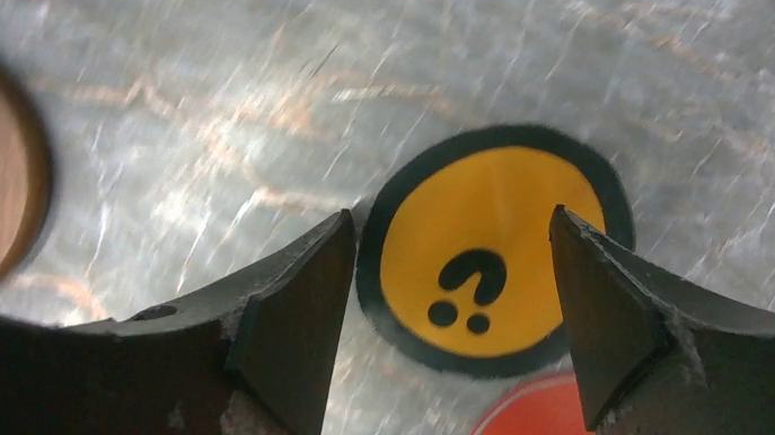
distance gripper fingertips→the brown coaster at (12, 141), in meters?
0.129 m
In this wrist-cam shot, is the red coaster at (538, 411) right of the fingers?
yep
